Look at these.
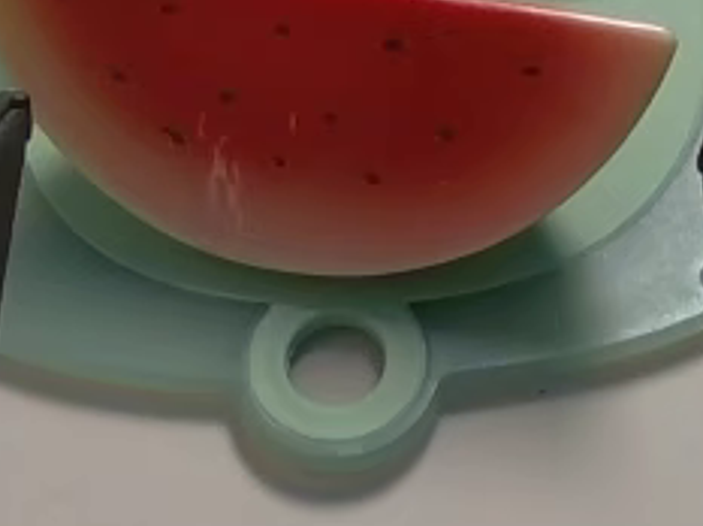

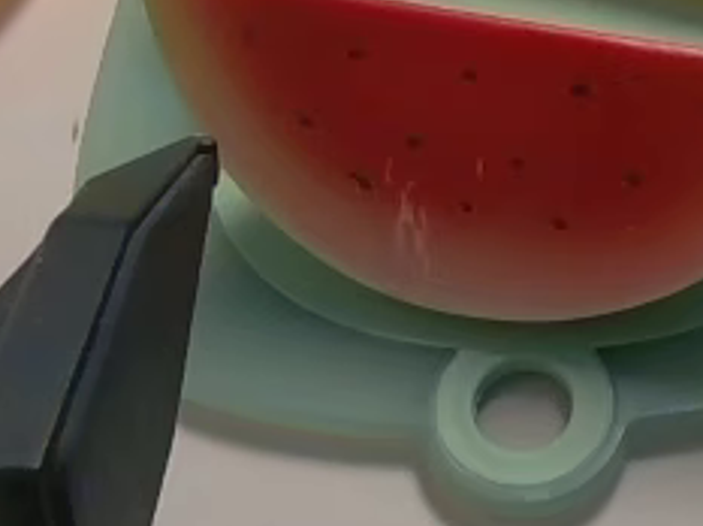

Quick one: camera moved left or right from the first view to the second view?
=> left
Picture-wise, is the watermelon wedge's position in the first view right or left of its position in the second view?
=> left
